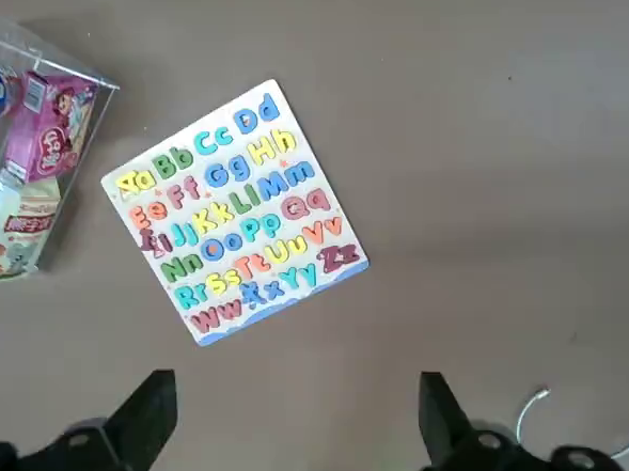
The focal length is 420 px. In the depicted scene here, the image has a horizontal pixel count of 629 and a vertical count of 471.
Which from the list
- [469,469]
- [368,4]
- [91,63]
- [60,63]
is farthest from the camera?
[91,63]

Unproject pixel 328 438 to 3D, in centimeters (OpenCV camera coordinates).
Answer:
(2.3, 33.9, 68.3)

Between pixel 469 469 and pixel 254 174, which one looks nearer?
pixel 469 469

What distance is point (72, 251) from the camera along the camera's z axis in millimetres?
650

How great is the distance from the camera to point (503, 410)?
0.653m

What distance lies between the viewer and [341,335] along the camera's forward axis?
64.7 centimetres

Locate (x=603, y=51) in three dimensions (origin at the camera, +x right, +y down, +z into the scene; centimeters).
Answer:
(38.8, -24.7, 54.9)

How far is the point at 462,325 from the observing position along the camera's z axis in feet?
2.071

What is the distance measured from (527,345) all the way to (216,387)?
50.1 cm

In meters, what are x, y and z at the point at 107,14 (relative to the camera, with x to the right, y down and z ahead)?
(-0.286, -0.306, 0.579)

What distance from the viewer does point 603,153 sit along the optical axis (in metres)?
0.573

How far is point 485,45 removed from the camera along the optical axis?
55.7 centimetres

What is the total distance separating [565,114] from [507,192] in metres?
0.129

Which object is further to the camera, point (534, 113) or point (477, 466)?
point (534, 113)

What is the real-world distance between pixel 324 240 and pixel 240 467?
0.426 meters

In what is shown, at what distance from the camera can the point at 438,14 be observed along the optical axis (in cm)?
55.4

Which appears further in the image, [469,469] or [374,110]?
[374,110]

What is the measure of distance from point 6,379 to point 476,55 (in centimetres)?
90.1

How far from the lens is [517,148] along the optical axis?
0.579 meters

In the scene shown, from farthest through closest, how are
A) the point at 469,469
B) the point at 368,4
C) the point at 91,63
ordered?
the point at 91,63
the point at 368,4
the point at 469,469

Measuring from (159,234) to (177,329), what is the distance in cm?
15.6

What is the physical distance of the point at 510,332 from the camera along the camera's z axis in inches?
24.76

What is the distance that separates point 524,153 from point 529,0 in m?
0.198
